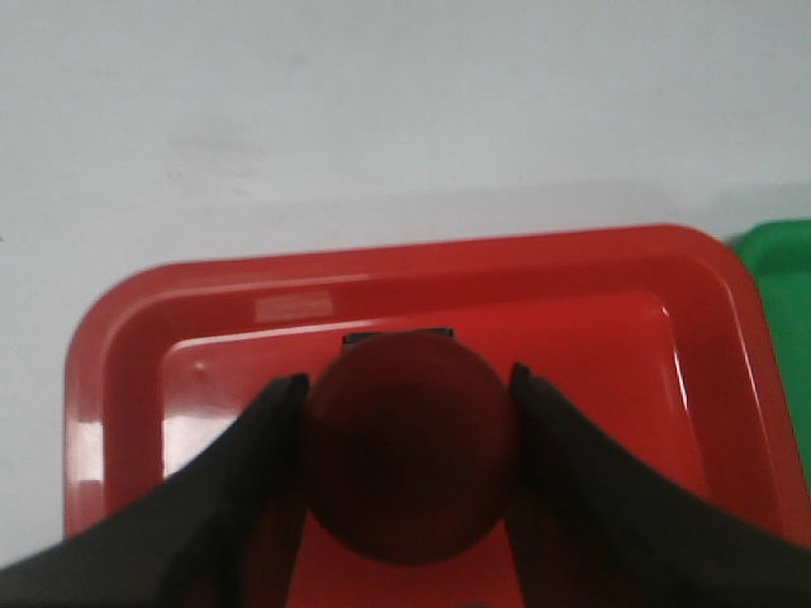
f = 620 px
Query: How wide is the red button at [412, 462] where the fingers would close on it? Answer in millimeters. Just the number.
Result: 36
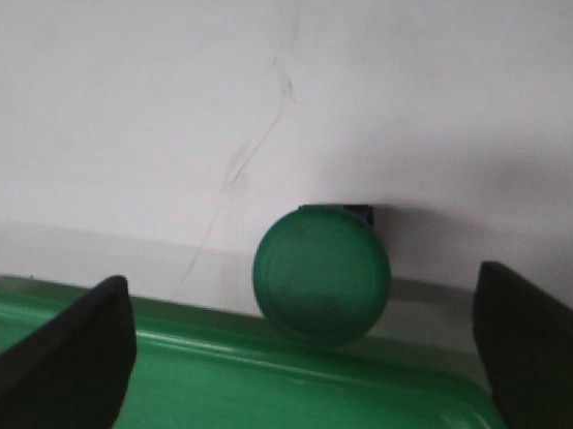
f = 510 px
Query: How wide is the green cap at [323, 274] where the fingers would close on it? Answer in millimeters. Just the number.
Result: 39
